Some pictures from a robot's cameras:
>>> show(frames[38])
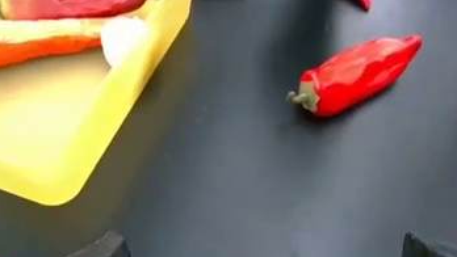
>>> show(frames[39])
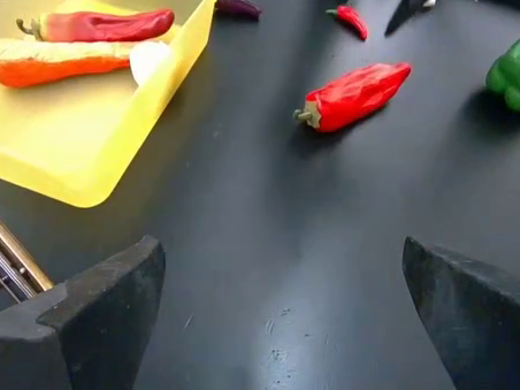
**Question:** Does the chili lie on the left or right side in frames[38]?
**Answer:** left

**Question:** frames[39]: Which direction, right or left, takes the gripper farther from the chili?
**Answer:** right

